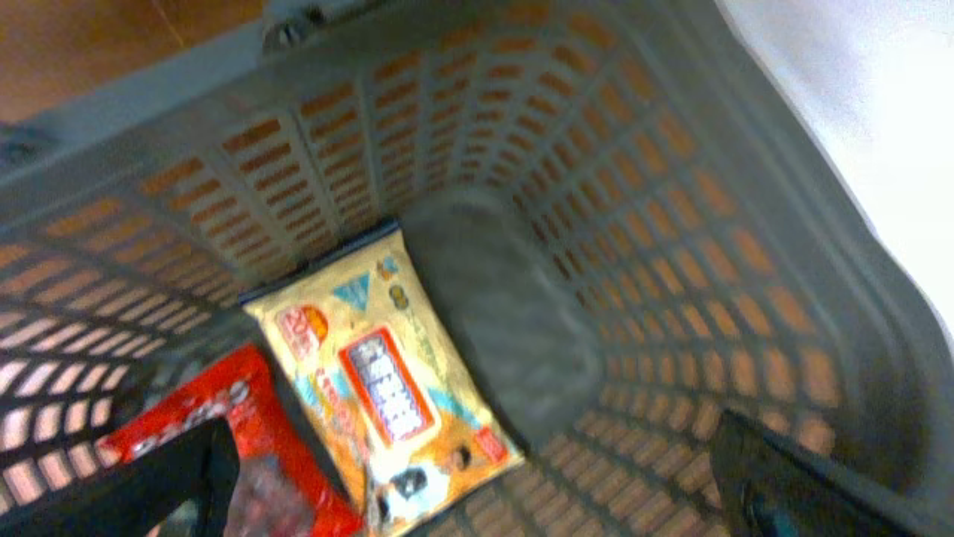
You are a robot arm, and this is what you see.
The estimated depth of the grey basket seen at [664, 282] from the camera is 316 millimeters.
To bring the tool in line with the red label seen at [376, 367], nudge it left.
The lateral move that lines the hand up with the grey basket seen at [664, 282] is 122 millimeters right.
The red label seen at [376, 367] lies ahead of the gripper tips, along the gripper axis, by 224 millimeters.
